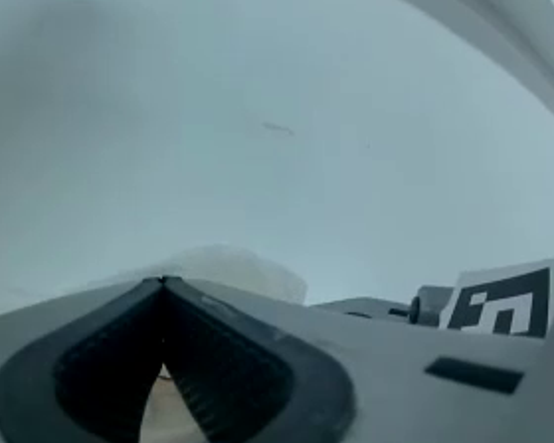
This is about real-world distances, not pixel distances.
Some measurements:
The straight-line distance between the spot at pixel (127, 4) and the spot at pixel (54, 159) is 0.22 m.
The segment joining the spot at pixel (258, 273) and the spot at pixel (84, 184) has a length of 0.28 m.
distance from the spot at pixel (135, 214) to the spot at pixel (256, 214) is roughly 0.17 m
The spot at pixel (258, 273) lies at roughly 0.46 m from the camera.
In camera coordinates, the spot at pixel (127, 4) has a depth of 0.26 m.
The depth of the spot at pixel (256, 214) is 0.43 m.
